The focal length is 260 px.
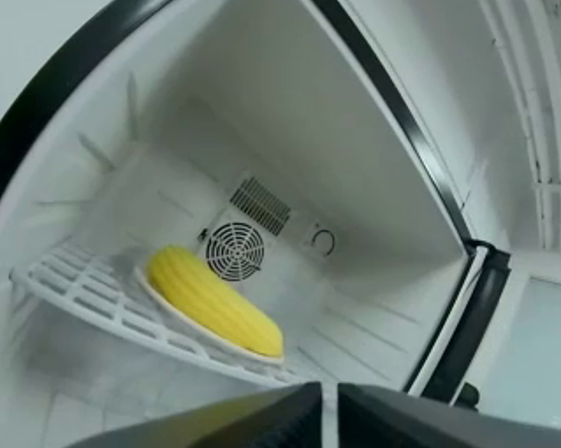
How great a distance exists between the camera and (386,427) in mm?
63

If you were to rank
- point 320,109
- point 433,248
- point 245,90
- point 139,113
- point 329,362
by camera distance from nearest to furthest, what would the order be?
1. point 139,113
2. point 320,109
3. point 245,90
4. point 433,248
5. point 329,362

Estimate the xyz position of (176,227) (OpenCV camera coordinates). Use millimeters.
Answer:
(-129, 3, 329)

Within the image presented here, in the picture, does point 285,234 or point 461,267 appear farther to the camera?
point 285,234

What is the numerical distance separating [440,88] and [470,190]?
2.407 feet

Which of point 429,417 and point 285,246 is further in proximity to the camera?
point 285,246

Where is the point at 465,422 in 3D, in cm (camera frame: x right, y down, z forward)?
(5.0, 5.6, 5.1)

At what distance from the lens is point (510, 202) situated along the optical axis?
1944 mm

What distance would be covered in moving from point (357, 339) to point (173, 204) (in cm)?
30.0

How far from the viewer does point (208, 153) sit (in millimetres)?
337

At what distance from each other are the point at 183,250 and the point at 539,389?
2.882m

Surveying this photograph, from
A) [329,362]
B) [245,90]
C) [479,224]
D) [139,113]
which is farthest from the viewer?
[479,224]

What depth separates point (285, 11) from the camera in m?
0.158

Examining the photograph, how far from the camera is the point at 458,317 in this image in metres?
0.266

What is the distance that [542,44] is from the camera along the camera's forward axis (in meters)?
0.878

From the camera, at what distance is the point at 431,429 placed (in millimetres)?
52

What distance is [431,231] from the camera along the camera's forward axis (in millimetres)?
282

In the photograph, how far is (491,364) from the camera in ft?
5.942

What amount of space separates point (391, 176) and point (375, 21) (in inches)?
47.27

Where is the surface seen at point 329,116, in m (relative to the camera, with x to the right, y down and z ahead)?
(0.042, -0.097, 0.230)

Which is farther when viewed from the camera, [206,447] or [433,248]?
[433,248]

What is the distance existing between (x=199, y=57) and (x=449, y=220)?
292mm

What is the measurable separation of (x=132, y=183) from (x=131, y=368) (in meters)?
0.234
